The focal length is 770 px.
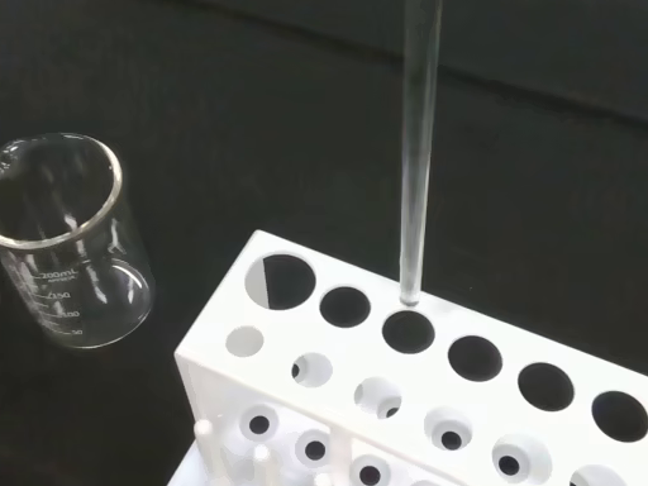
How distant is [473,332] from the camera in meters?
0.32

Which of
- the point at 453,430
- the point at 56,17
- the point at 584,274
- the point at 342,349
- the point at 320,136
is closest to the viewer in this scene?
the point at 342,349

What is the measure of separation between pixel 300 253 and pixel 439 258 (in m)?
0.13

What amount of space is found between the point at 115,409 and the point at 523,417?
8.21 inches

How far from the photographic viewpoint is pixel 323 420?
30.3 cm

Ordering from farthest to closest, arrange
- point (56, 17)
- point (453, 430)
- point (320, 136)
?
point (56, 17)
point (320, 136)
point (453, 430)

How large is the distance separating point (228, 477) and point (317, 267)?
10.6cm

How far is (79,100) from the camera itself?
0.53 meters

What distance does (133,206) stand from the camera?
478 millimetres

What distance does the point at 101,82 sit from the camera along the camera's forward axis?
545 mm

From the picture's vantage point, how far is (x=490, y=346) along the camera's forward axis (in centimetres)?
32.5

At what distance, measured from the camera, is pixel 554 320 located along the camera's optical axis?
431 millimetres

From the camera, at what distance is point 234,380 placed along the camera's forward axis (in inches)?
12.33

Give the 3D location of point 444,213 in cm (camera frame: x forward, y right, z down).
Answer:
(47.6, 7.5, -1.8)

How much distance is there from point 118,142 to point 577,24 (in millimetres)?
351

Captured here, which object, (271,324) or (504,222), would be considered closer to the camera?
(271,324)

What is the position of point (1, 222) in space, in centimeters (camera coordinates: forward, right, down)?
(37.8, -15.6, -1.0)

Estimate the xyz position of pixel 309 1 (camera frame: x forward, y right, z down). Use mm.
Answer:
(603, -11, -189)

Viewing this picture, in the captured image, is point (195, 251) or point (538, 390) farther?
point (195, 251)

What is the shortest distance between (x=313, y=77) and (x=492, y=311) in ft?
0.72

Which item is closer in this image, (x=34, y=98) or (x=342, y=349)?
(x=342, y=349)

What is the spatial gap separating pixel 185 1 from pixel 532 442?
44.1 cm

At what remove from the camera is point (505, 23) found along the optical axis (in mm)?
586
